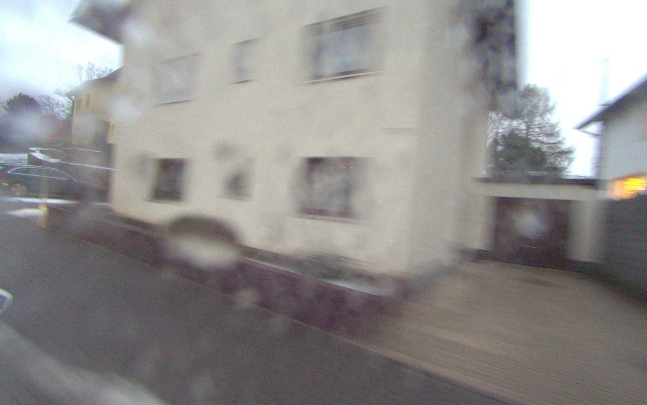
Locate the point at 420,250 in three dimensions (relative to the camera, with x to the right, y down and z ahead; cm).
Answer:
(154, 61, 535)

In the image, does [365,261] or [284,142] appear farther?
[284,142]

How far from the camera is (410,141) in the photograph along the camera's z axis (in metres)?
5.43

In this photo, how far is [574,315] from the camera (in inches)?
221

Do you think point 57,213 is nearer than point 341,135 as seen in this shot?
No

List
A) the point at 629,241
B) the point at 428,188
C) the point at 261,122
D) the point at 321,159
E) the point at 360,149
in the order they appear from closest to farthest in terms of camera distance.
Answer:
1. the point at 428,188
2. the point at 360,149
3. the point at 321,159
4. the point at 261,122
5. the point at 629,241

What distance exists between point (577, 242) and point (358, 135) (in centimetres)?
870

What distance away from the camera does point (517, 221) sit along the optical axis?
11.1 m

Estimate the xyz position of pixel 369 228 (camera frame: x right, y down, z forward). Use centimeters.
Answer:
(77, 29, 576)

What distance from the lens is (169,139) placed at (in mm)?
8710

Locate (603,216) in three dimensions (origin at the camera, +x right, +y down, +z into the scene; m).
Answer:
(8.33, 0.14, 9.94)

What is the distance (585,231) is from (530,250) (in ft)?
5.12

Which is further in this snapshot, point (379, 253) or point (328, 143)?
point (328, 143)

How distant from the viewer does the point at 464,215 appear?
10560 millimetres

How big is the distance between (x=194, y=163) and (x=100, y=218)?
2.37 m

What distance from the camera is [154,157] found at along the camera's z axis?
9.12 meters

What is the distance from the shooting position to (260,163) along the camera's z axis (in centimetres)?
707

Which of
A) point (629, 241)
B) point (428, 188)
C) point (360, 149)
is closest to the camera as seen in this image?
point (428, 188)

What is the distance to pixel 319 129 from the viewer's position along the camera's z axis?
6331 mm

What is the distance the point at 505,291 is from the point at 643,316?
217 cm

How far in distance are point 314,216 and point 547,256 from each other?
8.55 m

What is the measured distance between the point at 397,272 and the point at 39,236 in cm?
824

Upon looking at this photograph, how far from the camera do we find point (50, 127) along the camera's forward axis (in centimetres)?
784
